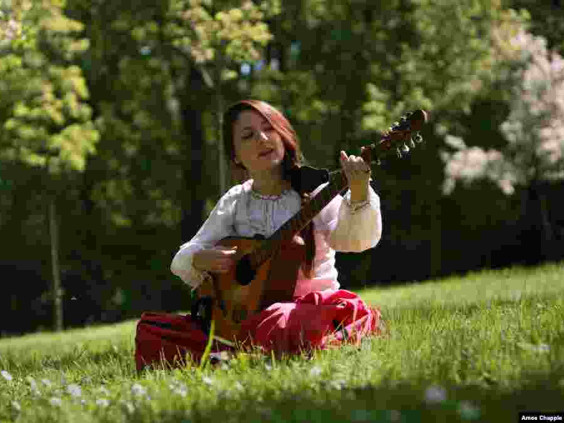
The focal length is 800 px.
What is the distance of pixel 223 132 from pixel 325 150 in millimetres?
17074

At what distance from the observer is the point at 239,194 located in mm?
5200

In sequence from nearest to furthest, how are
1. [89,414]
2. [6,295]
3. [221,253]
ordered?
[89,414] → [221,253] → [6,295]

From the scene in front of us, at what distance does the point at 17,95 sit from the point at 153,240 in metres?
11.3

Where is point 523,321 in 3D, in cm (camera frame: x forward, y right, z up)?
(437, 131, -60)

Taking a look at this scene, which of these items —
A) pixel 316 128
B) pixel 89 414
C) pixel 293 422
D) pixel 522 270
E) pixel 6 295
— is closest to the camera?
pixel 293 422

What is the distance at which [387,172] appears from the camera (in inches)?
891

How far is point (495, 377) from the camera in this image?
307 centimetres

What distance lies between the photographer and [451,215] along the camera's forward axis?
2326 centimetres

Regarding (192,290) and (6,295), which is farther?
(6,295)

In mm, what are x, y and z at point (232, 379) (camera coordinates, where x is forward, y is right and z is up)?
(3613, -222, -757)

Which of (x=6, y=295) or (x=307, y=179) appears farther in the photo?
(x=6, y=295)

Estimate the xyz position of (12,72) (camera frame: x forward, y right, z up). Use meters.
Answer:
(13.07, -4.41, 2.28)

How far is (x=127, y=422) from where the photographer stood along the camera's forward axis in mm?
3066

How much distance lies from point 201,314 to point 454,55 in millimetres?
14808

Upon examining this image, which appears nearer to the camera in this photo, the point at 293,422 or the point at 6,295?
the point at 293,422

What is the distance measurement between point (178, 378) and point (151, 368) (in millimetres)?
991

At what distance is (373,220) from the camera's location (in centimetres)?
463

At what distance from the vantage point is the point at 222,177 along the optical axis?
445 inches

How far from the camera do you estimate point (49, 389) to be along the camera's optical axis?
4.19 meters

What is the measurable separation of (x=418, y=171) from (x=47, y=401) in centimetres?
1974

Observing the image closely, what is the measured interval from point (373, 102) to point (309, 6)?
18.5 feet

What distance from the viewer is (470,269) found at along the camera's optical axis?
2201cm
